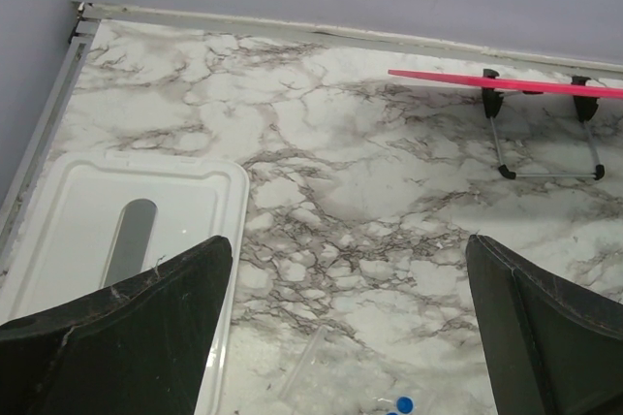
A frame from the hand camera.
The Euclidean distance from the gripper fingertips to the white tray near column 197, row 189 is 37.5cm.
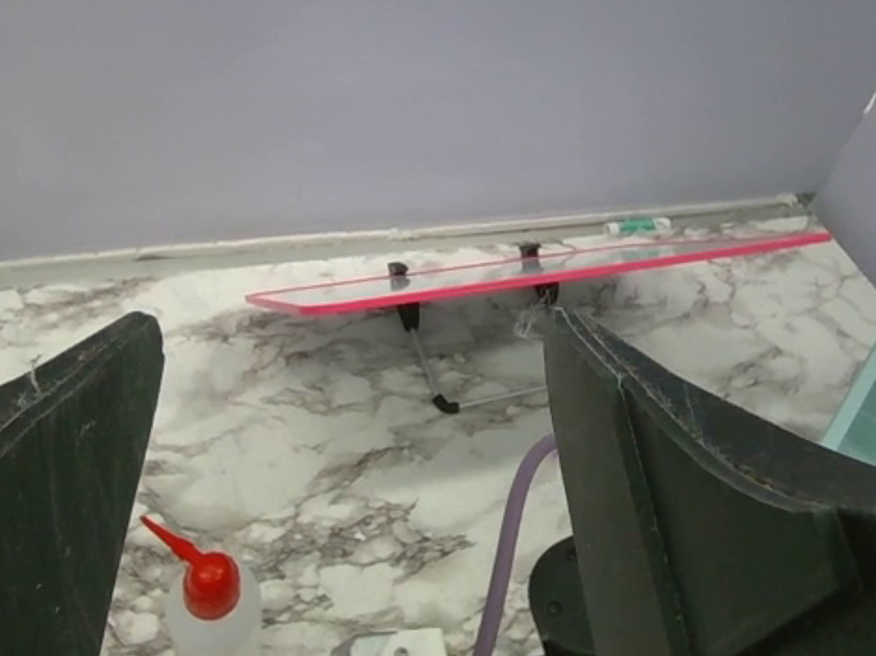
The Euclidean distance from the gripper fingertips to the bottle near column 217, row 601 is 38.5cm.
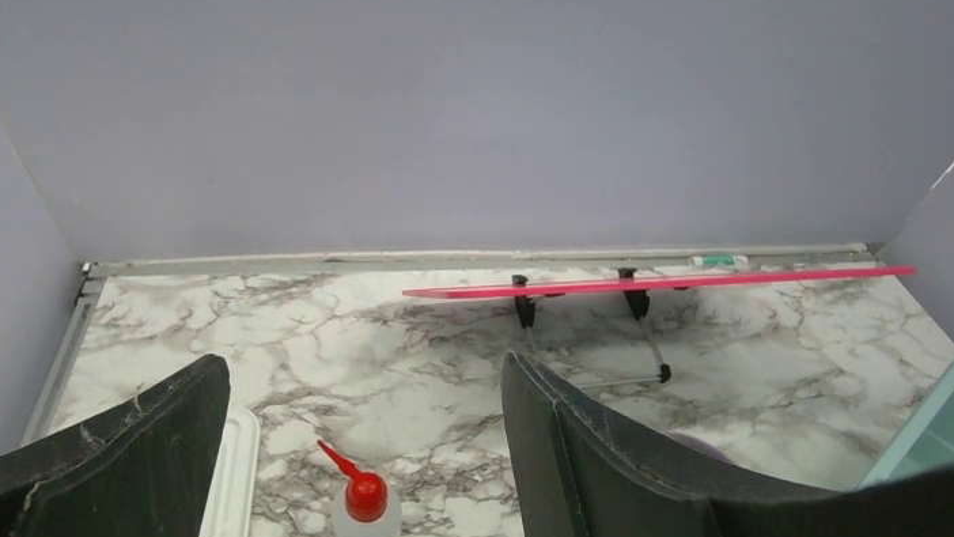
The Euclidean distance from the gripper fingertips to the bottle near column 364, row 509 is 33.5cm.
